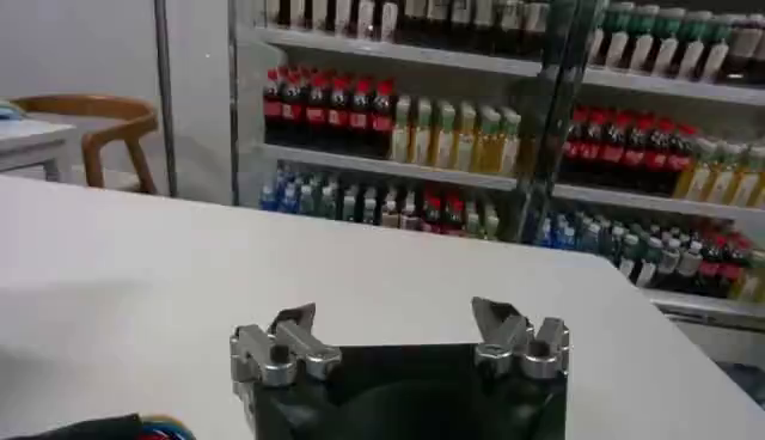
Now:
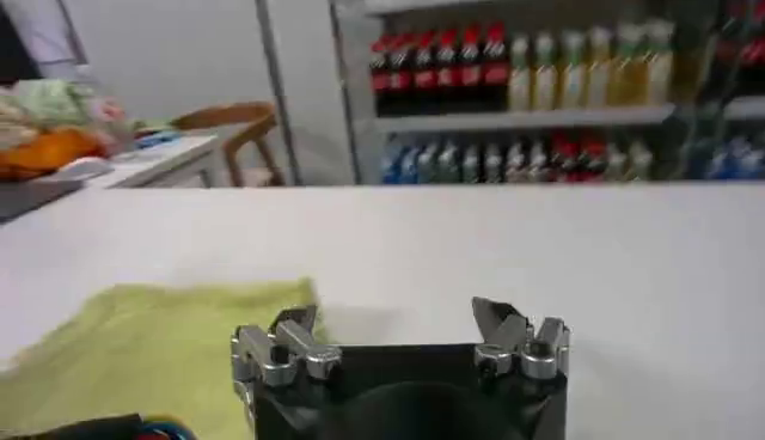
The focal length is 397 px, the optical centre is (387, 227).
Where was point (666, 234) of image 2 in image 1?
[474, 279]
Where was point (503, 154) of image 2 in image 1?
[379, 198]
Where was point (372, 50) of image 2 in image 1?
[269, 77]
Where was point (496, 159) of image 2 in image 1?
[373, 201]
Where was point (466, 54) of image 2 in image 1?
[357, 101]
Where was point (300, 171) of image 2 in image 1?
[177, 183]
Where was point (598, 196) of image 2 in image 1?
[433, 242]
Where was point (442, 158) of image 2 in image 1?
[324, 193]
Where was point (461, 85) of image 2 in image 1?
[349, 128]
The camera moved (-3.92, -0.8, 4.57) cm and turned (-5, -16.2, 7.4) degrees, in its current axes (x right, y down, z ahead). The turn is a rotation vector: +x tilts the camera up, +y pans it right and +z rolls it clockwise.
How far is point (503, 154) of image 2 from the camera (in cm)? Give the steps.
Match in image 1: (379, 198)
Lens distortion: small
With the camera's turn undone = (379, 198) rotated by (5, 16.2, -7.4) degrees = (488, 155)
Disparity in x = 488 − 503 = -15 px
Pixels from centre = 488 − 387 = 101 px
Depth = (focal length × move right − pixels from centre × move ahead) / disparity = (397 × (-3.92) − 101 × 4.57) / (-15) = (-1556.24 − 461.57) / (-15) = -2017.81 / (-15) = 134.5 cm
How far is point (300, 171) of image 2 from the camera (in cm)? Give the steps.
Match in image 1: (177, 183)
Lens distortion: small
With the camera's turn undone = (177, 183) rotated by (5, 16.2, -7.4) degrees = (298, 172)
Disparity in x = 298 − 300 = -2 px, too small to triangulate
Depth ≈ 218.2 cm
